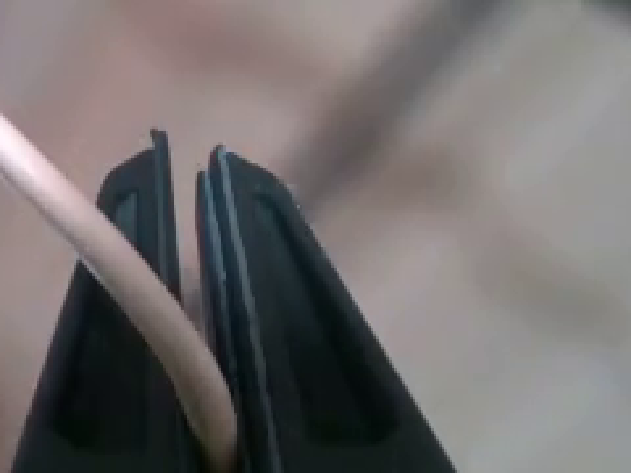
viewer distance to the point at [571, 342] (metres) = 0.831
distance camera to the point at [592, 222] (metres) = 0.756
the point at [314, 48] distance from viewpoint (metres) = 0.664
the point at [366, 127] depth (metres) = 0.708
